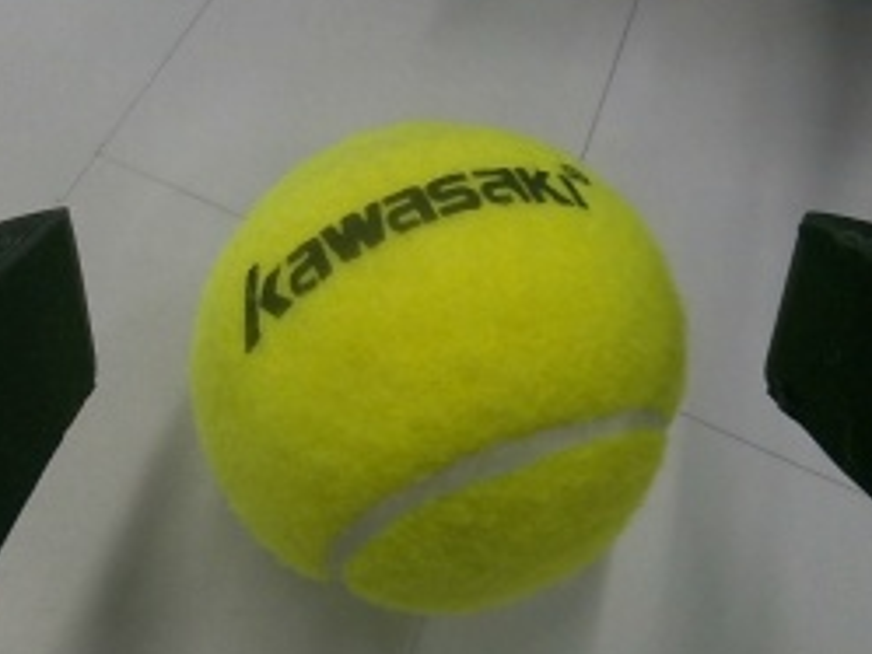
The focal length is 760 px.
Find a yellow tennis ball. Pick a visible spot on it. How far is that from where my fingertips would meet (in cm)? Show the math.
Where the fingertips would meet: at (415, 278), depth ≈ 10.8 cm
Yellow tennis ball: at (439, 347), depth ≈ 7.8 cm
Ahead = object depth − fingertip depth = 7.8 − 10.8 = -3.0 cm
Right of the fingertips ≈ 0.1 cm
Down from the fingertips ≈ 0.8 cm
Distance = √(ahead² + right² + down²) = √((-3.0)² + 0.1² + 0.8²) = 3.1 cm
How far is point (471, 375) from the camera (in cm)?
7.8
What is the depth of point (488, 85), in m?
0.180
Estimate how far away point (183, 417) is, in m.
0.134
